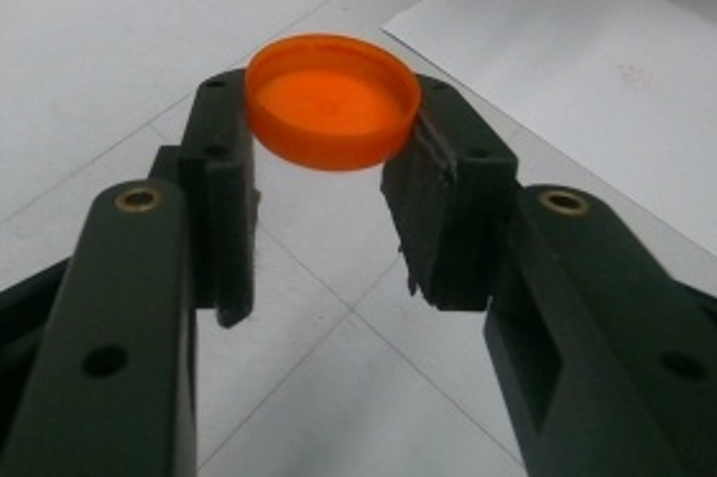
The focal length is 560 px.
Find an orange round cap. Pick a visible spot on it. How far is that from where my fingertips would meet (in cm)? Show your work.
Where the fingertips would meet: pixel (307, 147), depth ≈ 10.8 cm
Orange round cap: pixel (332, 103), depth ≈ 10.6 cm
Ahead = object depth − fingertip depth = 10.6 − 10.8 = -0.2 cm
Right of the fingertips ≈ 0.5 cm
Down from the fingertips ≈ -0.8 cm
Distance = √(ahead² + right² + down²) = √((-0.2)² + 0.5² + (-0.8)²) = 1.0 cm
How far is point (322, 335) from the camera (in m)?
0.153
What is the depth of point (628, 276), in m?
0.064
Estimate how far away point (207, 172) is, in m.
0.081
